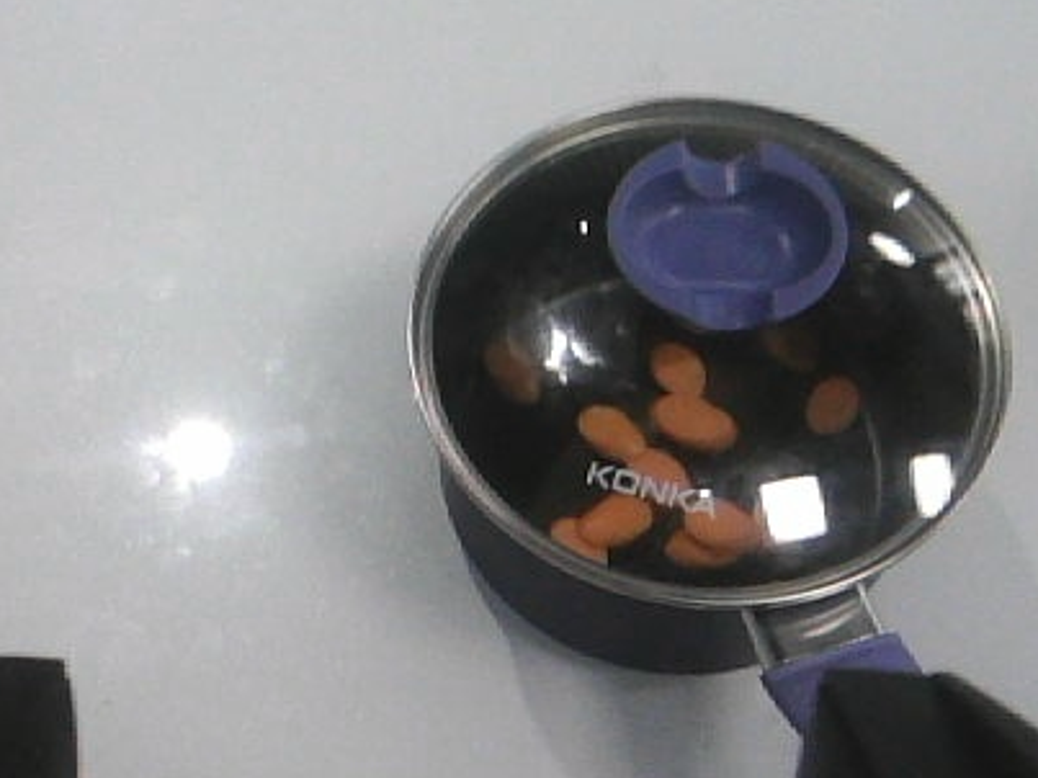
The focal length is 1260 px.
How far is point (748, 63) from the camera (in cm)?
53.9
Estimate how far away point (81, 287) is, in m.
0.505
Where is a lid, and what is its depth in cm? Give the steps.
Location: (694, 431)
Edge pixels: (413, 352), (1005, 352)
Span in pixels = 1005 - 413 = 592 px
Real span: about 17.0 cm
Depth = focal length * real span / span in pixels = 1260 * 17.0 / 592 = 36.2 cm
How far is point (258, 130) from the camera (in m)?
0.537
